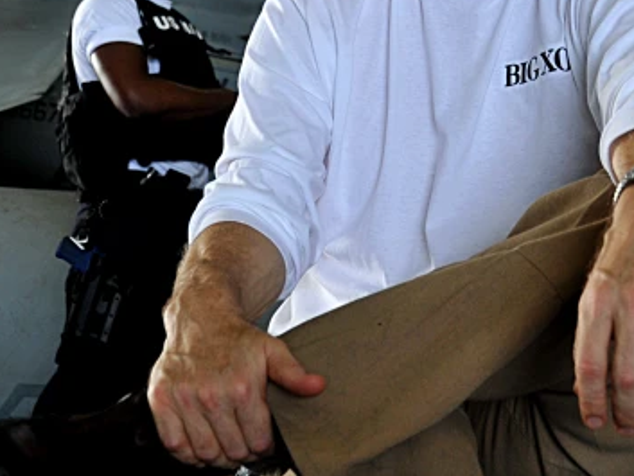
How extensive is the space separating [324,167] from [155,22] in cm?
147

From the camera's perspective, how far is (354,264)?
1361 mm

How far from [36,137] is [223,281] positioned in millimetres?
3450

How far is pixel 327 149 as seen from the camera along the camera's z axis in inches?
54.3

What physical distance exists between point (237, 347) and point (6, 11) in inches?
157

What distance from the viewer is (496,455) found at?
43.3 inches

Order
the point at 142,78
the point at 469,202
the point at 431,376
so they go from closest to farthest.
the point at 431,376, the point at 469,202, the point at 142,78

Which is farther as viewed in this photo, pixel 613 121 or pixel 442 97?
pixel 442 97

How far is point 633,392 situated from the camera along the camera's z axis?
3.05 ft

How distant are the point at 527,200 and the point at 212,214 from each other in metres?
0.33

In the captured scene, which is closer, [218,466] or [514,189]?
[218,466]

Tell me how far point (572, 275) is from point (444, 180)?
0.33 m

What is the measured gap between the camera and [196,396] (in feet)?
3.12

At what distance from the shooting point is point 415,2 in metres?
1.42

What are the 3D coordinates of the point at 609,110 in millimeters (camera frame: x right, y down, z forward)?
(274, -120, 1164)

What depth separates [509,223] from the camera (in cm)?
131

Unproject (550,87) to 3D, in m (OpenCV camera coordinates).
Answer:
(0.25, -0.16, 1.33)

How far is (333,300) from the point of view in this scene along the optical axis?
1.36 m

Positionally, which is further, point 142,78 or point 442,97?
point 142,78

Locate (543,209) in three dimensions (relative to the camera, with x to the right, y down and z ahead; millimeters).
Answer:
(203, -26, 1118)

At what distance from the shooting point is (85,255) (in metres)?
2.62

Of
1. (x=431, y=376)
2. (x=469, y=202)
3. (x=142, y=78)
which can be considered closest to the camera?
(x=431, y=376)

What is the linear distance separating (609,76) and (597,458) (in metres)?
0.37
